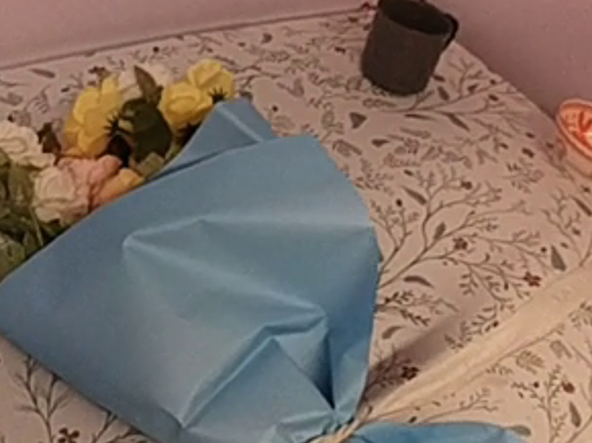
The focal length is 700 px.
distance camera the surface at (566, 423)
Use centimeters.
50.5
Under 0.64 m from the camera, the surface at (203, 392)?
yes
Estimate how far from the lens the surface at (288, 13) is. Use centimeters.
87.4
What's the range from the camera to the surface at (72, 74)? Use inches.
26.3
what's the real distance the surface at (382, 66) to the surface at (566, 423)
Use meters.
0.437
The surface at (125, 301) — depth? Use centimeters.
38.5
